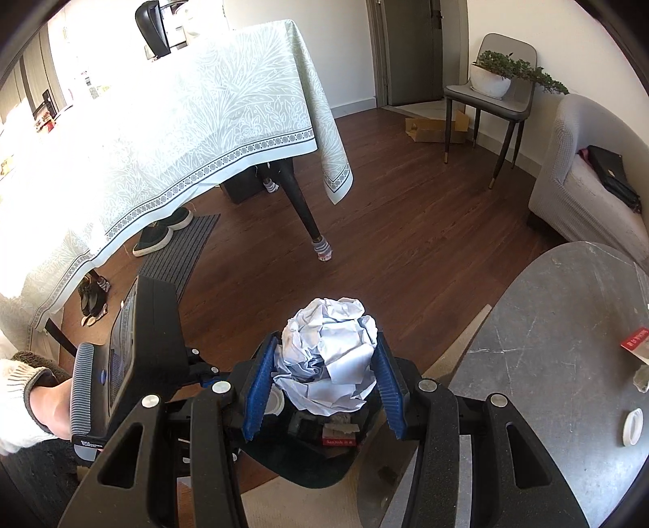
1. Ranking point (x=396, y=160) and point (x=128, y=154) by distance from the camera, which comes out farther? Answer in a sentence.
Of point (x=396, y=160) and point (x=128, y=154), the more remote from the camera is point (x=396, y=160).
2. Checking: how far is point (x=175, y=361) from my camera right now? Answer in a sentence.
The distance from the camera to point (x=175, y=361) is 9.2 cm.
3. From this vantage point, how far off is point (x=192, y=125)? Answer in a sentence.
The distance between the lens and point (x=192, y=125) is 32.7 cm.
